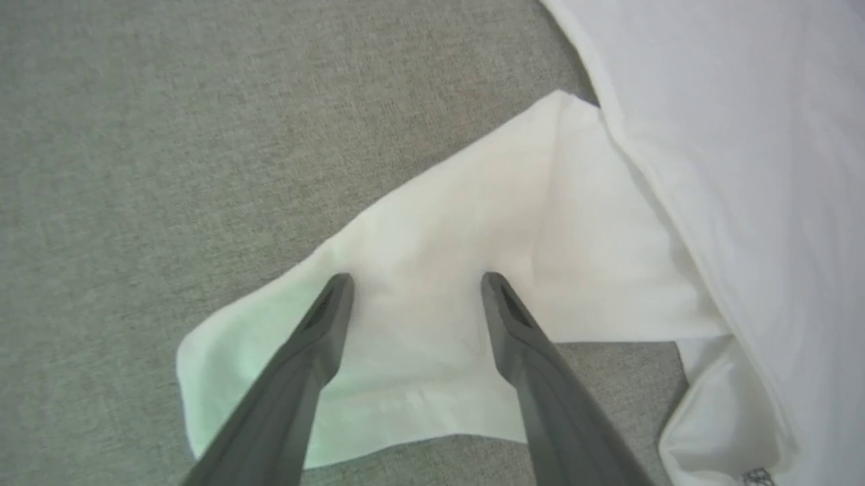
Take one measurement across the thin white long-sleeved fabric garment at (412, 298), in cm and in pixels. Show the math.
Actual size ≈ 8.5 cm
Edge pixels: (366, 210), (484, 435)
Size in the image = √((484 − 366)² + (435 − 210)²) = 254 px
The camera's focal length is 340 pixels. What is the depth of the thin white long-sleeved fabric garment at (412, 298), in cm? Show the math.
Distance from the camera = focal length × actual size / size in the image = 340 × 8.5 / 254 = 11.4 cm
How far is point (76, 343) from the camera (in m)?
0.10
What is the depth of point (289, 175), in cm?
11.5
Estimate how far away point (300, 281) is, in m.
0.11
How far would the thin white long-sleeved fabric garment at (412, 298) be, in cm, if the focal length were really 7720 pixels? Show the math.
Distance from the camera = focal length × actual size / size in the image = 7720 × 8.5 / 254 = 258.3 cm
